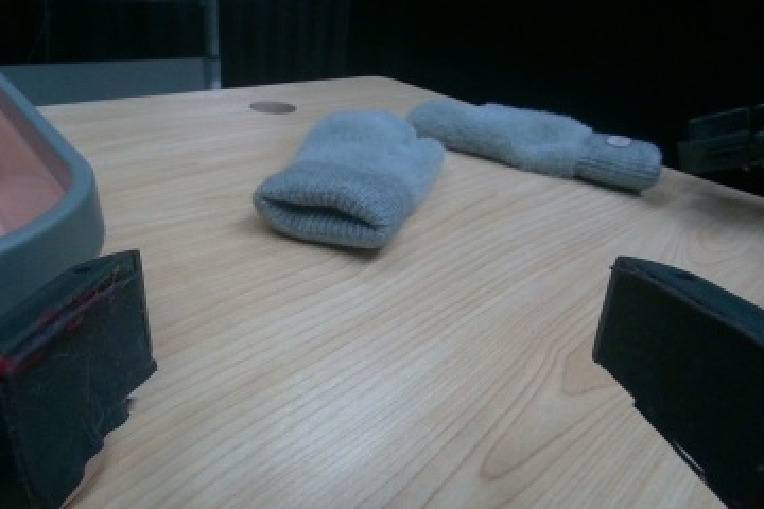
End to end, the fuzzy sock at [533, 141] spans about 8 inches.
